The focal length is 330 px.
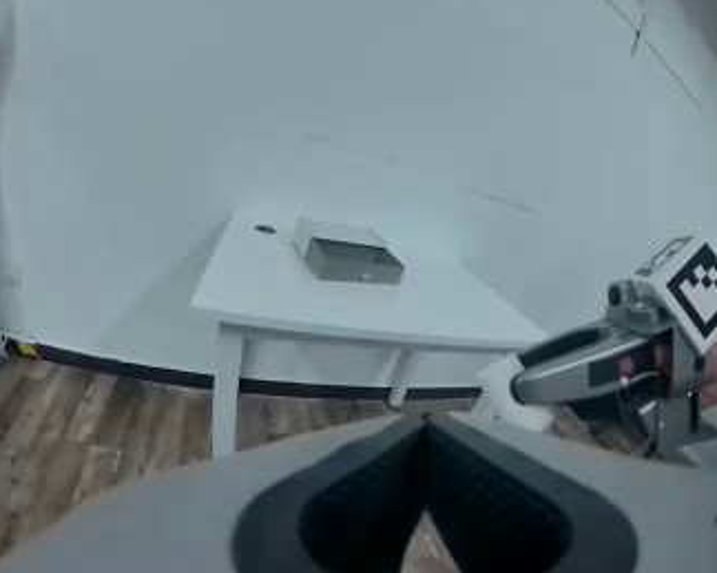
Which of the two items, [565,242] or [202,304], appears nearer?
[202,304]

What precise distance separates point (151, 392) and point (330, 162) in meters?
1.025

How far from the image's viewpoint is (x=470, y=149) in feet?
3.545

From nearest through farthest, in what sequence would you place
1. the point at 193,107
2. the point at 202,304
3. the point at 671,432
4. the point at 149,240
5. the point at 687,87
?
1. the point at 671,432
2. the point at 202,304
3. the point at 193,107
4. the point at 149,240
5. the point at 687,87

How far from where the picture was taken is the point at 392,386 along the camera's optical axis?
1.409 meters

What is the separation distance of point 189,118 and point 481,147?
96.4cm

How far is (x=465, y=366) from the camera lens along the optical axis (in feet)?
4.699

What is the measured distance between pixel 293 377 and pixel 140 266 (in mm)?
666

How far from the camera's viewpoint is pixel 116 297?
3.377 ft

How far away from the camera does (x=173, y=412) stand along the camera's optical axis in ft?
3.617

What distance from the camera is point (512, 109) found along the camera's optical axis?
104.1cm

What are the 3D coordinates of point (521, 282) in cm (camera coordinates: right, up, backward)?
(72.0, 1.1, -137.1)

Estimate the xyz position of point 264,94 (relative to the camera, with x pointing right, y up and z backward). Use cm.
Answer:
(-29.2, 55.3, -88.8)

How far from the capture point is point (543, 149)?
1131 millimetres

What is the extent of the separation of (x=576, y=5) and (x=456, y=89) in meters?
0.706

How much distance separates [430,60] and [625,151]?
1.106 meters

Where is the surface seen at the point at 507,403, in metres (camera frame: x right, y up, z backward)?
(0.113, -0.094, -0.238)

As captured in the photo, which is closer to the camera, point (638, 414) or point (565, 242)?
point (638, 414)

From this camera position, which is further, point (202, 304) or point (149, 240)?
point (149, 240)

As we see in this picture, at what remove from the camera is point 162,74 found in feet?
2.624

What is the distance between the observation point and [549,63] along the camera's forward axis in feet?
3.223

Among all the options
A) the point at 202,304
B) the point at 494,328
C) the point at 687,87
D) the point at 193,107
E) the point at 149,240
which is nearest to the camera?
the point at 202,304

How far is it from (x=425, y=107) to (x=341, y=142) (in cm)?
30.6
